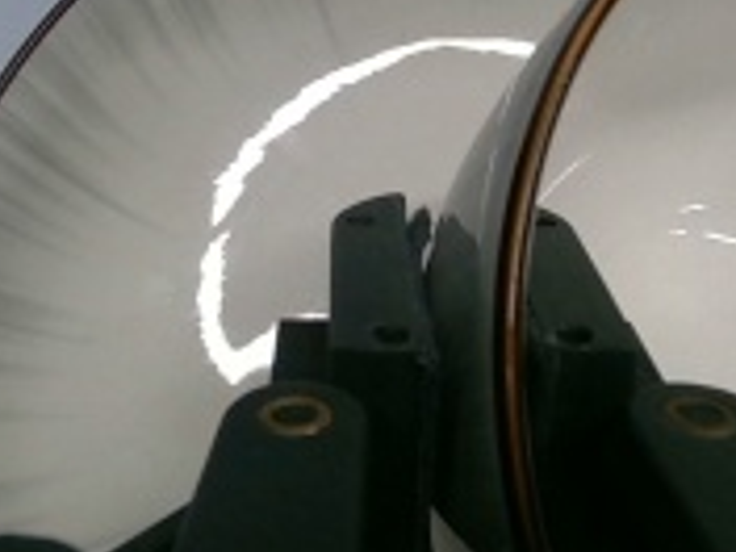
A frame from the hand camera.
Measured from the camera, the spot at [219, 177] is 5.8 inches away.
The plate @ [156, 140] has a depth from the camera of 5.5 inches.
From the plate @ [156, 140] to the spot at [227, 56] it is 0.7 inches.
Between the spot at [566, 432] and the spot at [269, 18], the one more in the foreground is the spot at [566, 432].
